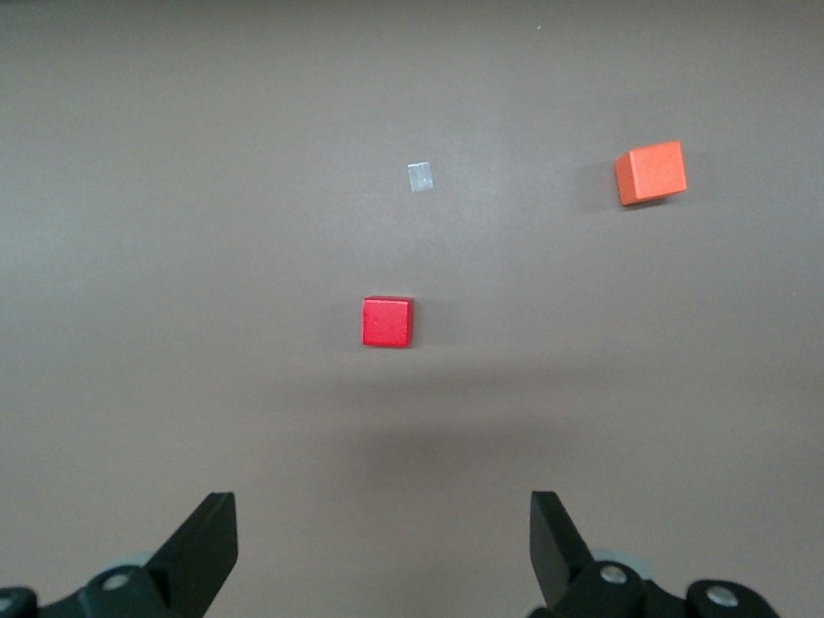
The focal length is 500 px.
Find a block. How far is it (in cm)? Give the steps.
Location: (650, 173)
Edges: (645, 147), (656, 199)
Size in pixels = sqrt((656 - 645)**2 + (199 - 147)**2) = 53 px
Actual size ~ 5.2 cm
Distance from the camera = focal length * actual size / size in pixels = 500 * 5.2 / 53 = 49.1 cm
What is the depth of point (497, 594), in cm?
58.5
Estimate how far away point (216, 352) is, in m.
0.584
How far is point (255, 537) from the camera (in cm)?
60.0
